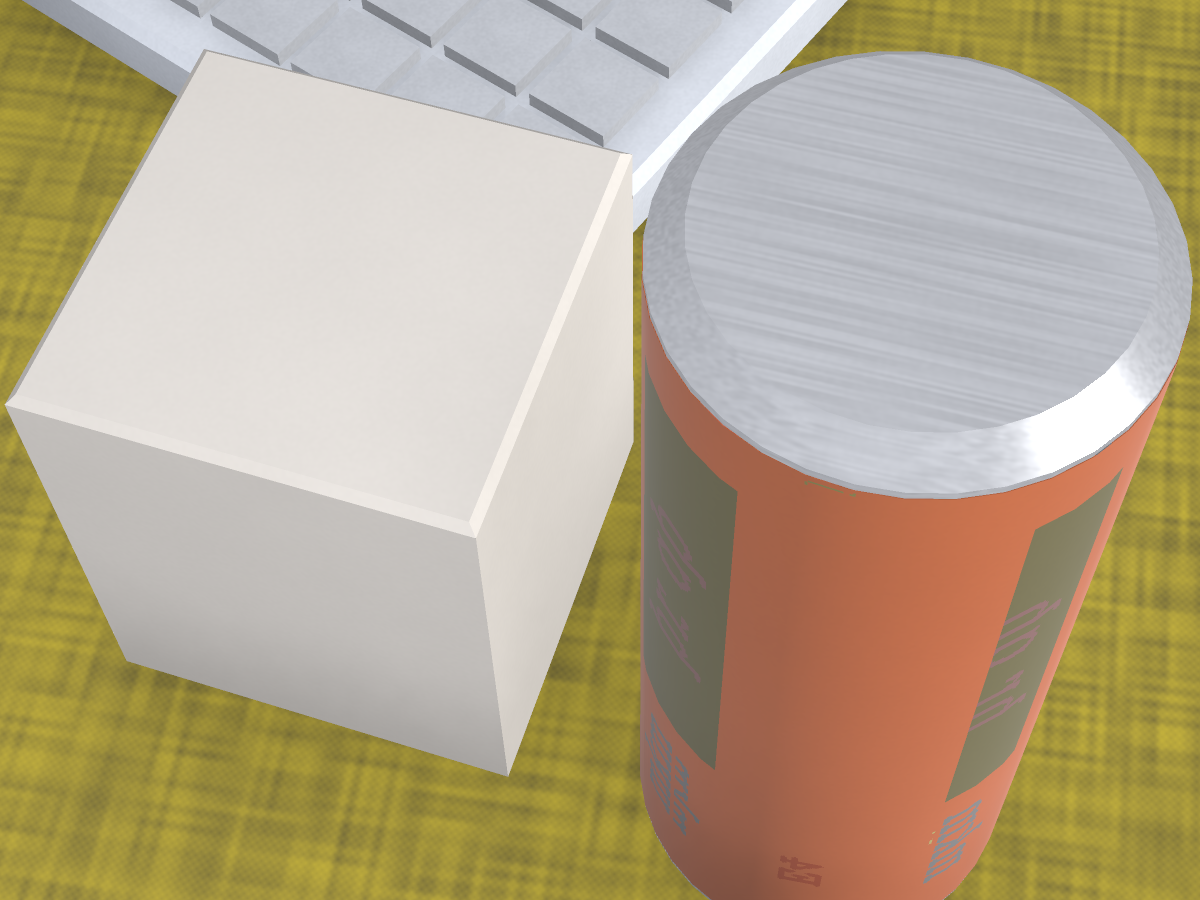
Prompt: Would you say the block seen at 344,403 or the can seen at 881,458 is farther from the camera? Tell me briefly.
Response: the block

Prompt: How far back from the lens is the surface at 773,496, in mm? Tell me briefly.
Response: 199 mm, roughly.

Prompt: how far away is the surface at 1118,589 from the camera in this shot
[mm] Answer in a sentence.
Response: I'd estimate 331 mm.

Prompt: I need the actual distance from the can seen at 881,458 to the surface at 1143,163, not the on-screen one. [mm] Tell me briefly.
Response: Around 45 mm.

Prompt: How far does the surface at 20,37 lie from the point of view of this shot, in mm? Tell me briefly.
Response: 395 mm, roughly.

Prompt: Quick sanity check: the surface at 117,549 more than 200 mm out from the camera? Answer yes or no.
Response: Yes.

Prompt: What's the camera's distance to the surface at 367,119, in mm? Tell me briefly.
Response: Approximately 284 mm.

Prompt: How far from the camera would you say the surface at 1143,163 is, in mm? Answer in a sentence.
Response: The camera is 209 mm from the surface at 1143,163.

